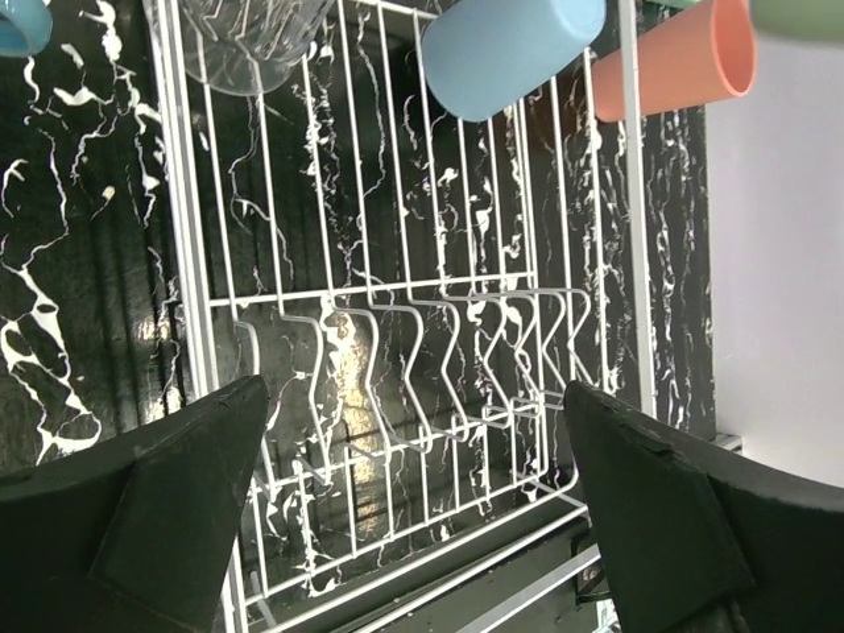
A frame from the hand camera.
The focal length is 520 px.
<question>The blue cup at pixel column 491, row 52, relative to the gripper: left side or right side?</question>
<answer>right</answer>
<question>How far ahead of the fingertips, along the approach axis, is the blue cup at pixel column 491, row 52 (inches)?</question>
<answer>9.8</answer>
